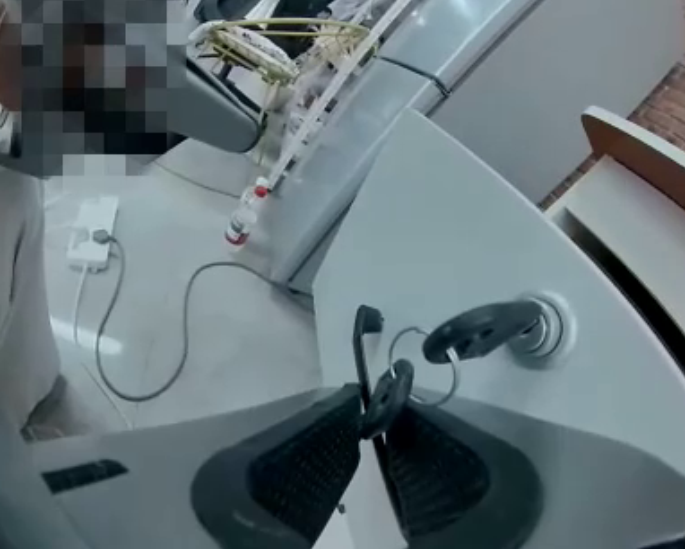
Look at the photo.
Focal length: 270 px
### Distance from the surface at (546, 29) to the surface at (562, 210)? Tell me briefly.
About 0.471 m.

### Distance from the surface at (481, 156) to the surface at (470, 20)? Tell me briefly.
About 0.308 m.

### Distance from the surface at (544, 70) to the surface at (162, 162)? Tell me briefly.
About 1.175 m.

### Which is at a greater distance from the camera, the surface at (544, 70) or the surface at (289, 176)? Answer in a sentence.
The more distant is the surface at (289, 176).

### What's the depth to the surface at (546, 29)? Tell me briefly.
About 0.330 m.

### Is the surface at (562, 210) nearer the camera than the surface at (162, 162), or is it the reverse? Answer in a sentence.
The surface at (562, 210) is the nearer one.

